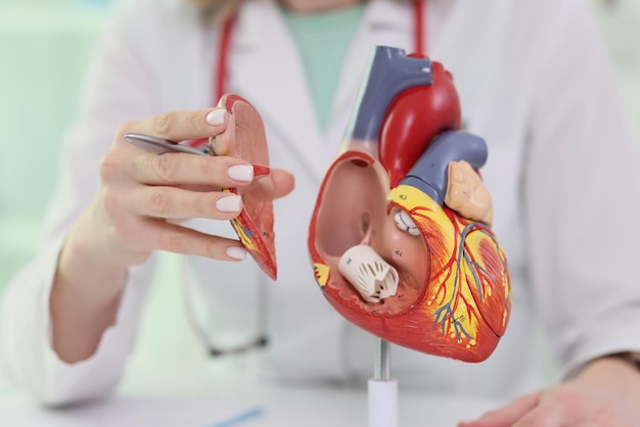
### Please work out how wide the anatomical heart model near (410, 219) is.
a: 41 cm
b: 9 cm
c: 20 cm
b: 9 cm

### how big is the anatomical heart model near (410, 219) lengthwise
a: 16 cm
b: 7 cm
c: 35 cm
a: 16 cm

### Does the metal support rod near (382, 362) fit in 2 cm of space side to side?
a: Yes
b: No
a: Yes

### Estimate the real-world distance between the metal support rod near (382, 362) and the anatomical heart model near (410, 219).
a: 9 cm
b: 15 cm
a: 9 cm

